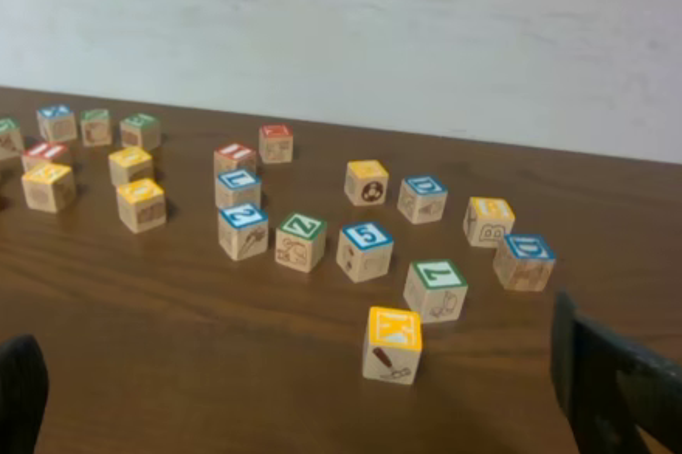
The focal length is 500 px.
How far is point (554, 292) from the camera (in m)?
0.371
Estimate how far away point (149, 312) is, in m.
0.334
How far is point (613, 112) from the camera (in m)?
0.558
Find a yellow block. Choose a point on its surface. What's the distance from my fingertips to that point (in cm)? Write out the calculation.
Where the fingertips would meet: at (286, 372), depth ≈ 9.5 cm
Yellow block: at (394, 324), depth ≈ 29.5 cm
Forward = object depth - fingertip depth = 29.5 - 9.5 = 20.0 cm
Right of the fingertips ≈ 6.3 cm
Down from the fingertips ≈ 4.5 cm
Total distance = √(forward² + right² + down²) = √(20.0² + 6.3² + 4.5²) = 21.4 cm
